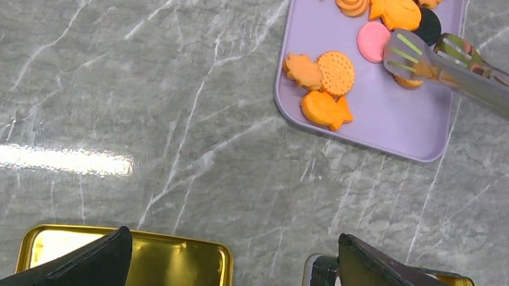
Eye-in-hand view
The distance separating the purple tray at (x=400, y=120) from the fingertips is 13 inches.
